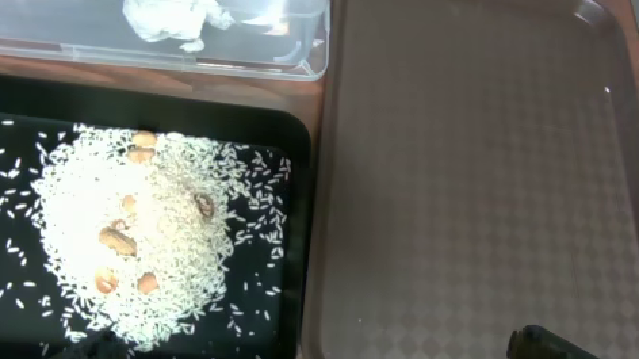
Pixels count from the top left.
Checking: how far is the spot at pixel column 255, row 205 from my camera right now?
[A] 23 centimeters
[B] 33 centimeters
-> B
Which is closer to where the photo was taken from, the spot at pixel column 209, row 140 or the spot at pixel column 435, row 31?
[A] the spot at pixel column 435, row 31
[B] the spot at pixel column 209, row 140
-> B
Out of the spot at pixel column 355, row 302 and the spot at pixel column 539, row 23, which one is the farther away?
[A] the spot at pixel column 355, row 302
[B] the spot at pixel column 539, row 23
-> B
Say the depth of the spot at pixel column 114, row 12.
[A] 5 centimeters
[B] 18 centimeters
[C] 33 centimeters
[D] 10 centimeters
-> C
